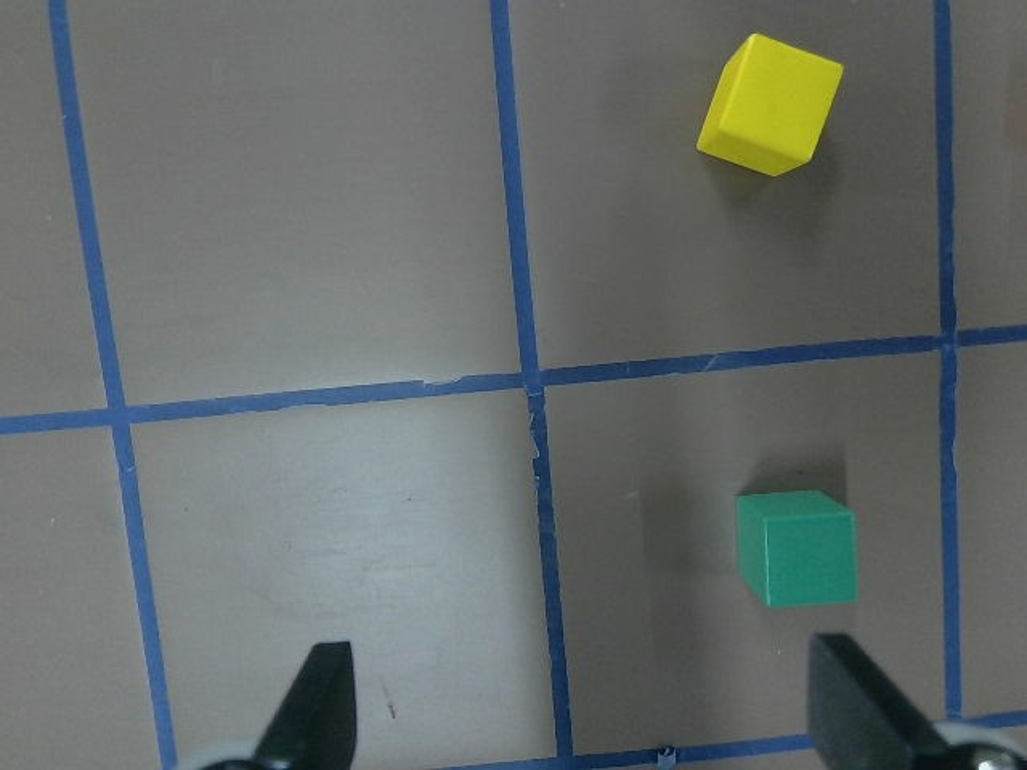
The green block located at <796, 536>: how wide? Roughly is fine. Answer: The green block located at <796, 536>: about 0.06 meters.
